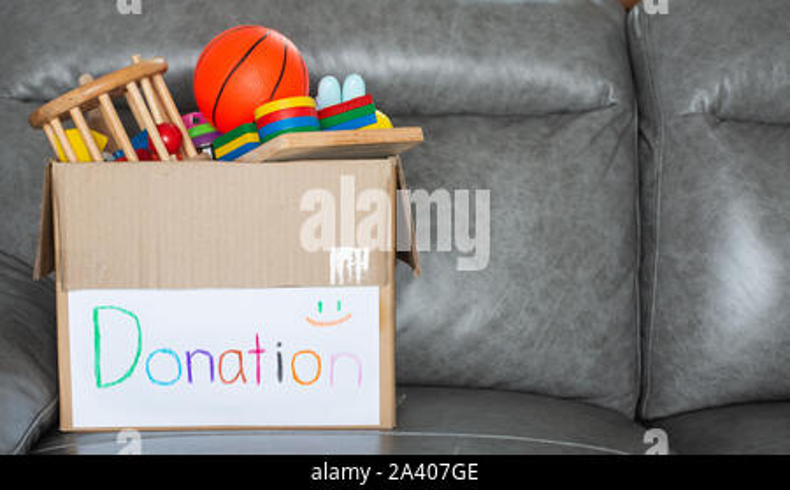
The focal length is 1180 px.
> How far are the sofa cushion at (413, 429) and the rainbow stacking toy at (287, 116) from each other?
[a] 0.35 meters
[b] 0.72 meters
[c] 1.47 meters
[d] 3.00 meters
a
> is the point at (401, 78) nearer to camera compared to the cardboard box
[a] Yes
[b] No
b
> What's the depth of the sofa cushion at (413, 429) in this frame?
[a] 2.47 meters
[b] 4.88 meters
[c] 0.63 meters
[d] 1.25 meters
d
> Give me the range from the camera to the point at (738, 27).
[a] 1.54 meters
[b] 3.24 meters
a
